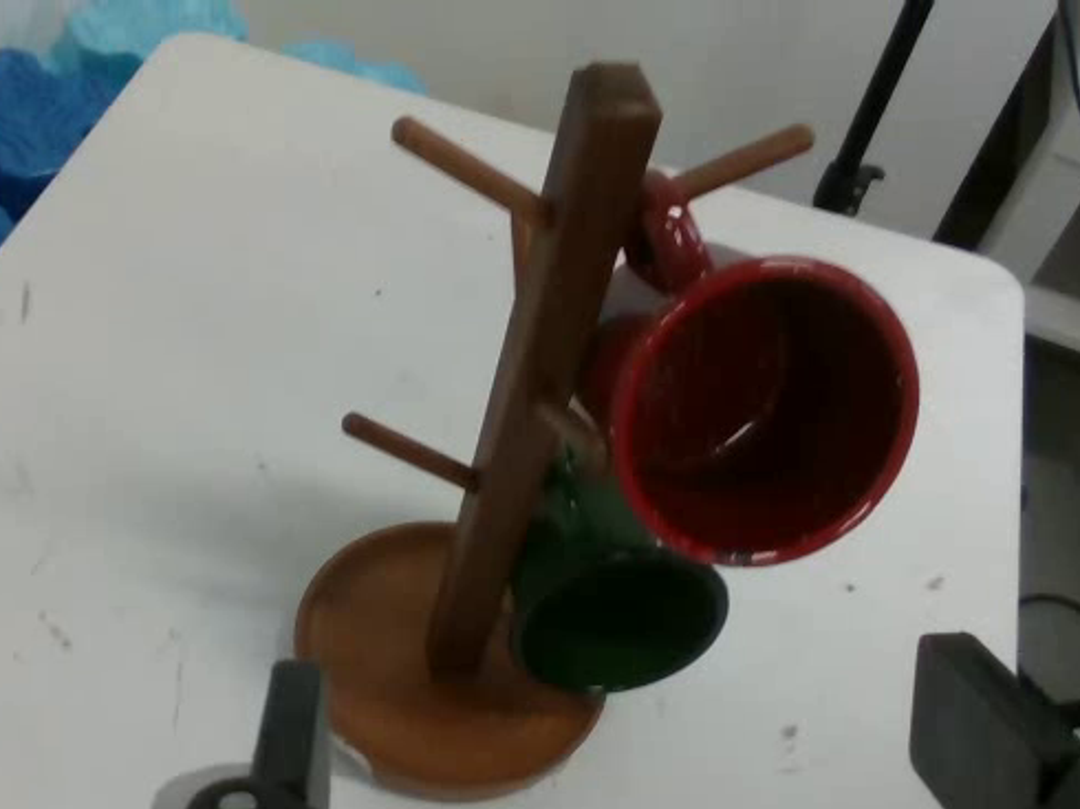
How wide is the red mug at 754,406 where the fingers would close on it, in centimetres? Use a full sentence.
The real-world width of the red mug at 754,406 is close to 10.4 cm.

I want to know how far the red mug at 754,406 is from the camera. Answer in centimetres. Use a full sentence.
In this image, the depth of the red mug at 754,406 is roughly 50.5 cm.

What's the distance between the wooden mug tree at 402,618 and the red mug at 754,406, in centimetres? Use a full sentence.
Measured point to point, the wooden mug tree at 402,618 and the red mug at 754,406 are 19.9 cm apart.

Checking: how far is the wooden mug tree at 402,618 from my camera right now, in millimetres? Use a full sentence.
Seen from the camera, the wooden mug tree at 402,618 lies at a depth of 625 mm.

